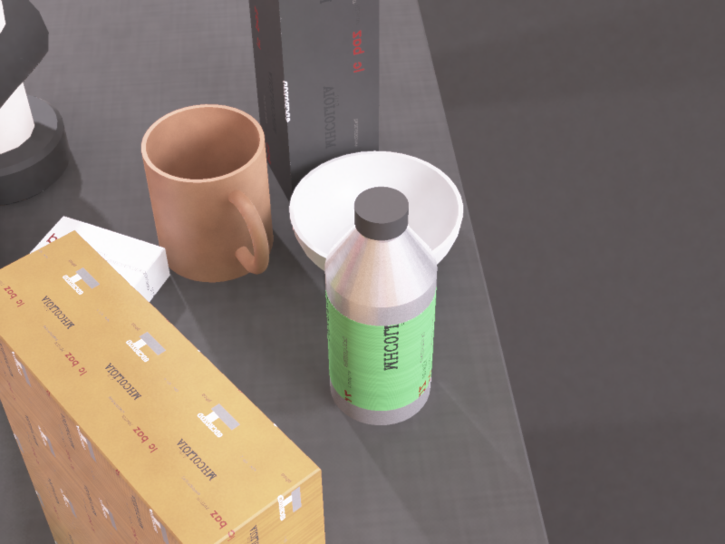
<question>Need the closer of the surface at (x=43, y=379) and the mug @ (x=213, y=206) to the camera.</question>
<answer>surface at (x=43, y=379)</answer>
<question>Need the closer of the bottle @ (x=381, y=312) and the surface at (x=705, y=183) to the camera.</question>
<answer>bottle @ (x=381, y=312)</answer>
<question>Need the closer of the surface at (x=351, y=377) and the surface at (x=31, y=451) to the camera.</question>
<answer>surface at (x=31, y=451)</answer>
